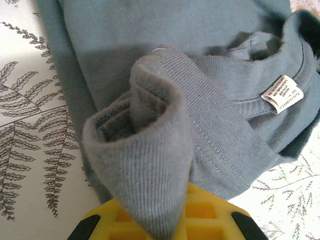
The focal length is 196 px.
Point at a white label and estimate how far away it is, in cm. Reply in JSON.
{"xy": [282, 94], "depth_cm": 11.5}
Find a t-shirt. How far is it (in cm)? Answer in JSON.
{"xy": [150, 165], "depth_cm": 4.9}
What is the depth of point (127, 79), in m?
0.11
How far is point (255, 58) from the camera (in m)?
0.13
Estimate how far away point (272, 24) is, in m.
0.20
